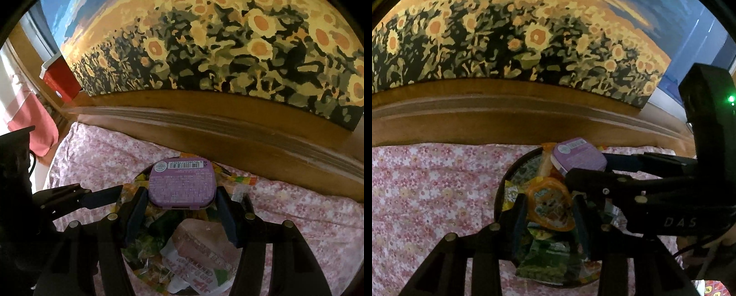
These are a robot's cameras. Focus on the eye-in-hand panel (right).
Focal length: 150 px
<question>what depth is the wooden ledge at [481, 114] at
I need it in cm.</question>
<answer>14.0 cm</answer>
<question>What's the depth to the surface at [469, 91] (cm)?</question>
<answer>13.6 cm</answer>
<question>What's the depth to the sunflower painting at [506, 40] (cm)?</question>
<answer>12.5 cm</answer>
